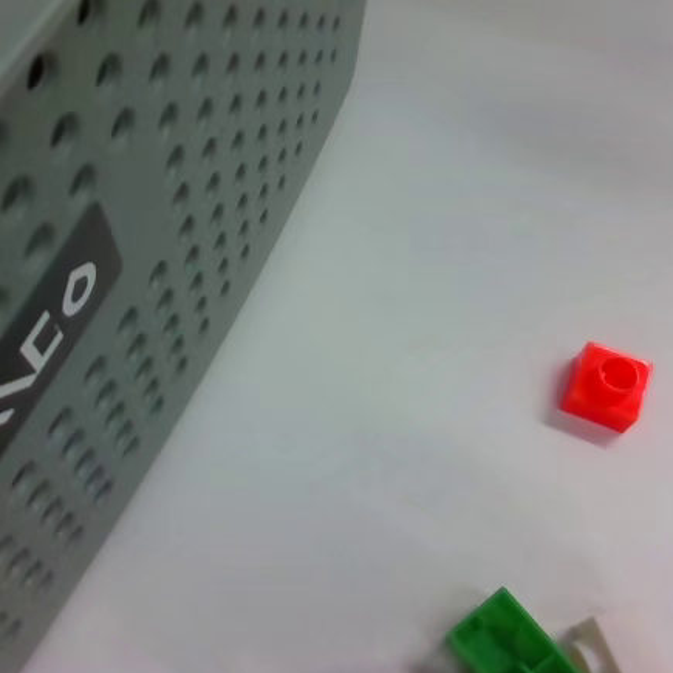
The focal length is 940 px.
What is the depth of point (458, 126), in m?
0.266
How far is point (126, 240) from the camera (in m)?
0.143
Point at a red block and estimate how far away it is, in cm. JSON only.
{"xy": [608, 387], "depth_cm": 22.2}
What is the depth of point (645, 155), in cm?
25.8
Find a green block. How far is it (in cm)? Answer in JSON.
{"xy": [508, 642], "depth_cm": 20.0}
